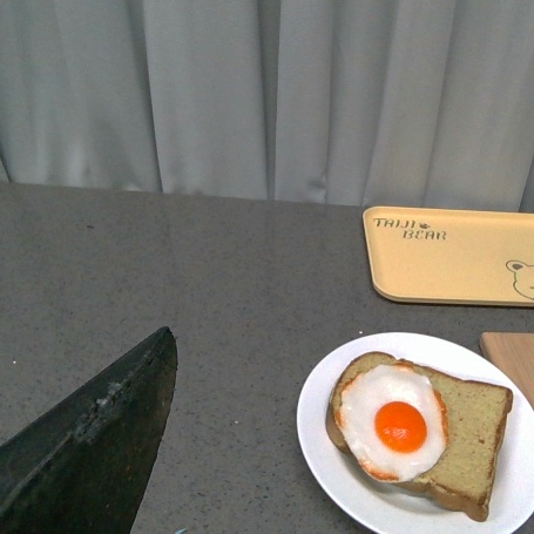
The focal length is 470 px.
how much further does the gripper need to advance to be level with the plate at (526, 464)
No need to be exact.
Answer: roughly 15 cm
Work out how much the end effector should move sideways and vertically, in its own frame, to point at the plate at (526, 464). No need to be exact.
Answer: right: 14 cm, then down: 25 cm
